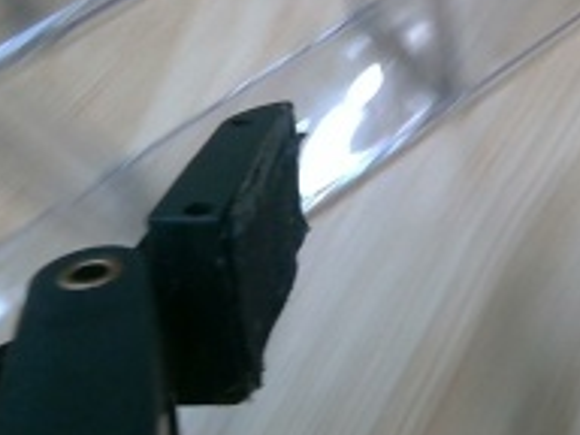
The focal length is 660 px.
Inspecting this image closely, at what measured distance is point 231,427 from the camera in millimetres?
148

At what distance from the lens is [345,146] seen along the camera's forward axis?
0.169m

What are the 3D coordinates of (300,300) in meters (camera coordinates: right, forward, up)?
(0.003, 0.155, -0.019)

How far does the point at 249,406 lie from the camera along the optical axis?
0.488 feet

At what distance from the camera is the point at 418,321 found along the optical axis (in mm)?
145

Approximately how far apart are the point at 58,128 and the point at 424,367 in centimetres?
12.1

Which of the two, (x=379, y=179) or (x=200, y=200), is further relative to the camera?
(x=379, y=179)

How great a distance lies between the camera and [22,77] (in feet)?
0.683

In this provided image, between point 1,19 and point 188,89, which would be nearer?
point 188,89

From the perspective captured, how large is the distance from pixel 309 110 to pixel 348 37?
0.084 feet

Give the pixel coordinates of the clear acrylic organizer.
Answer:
[234,34]

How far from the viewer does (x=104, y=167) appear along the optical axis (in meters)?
0.186

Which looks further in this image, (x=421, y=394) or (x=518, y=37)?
(x=518, y=37)

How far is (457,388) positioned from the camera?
137mm

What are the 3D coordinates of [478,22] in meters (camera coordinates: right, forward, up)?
(0.052, 0.173, 0.054)

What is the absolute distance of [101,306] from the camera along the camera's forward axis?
0.242ft

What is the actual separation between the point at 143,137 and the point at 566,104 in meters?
0.113

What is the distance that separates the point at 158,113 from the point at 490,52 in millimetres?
92
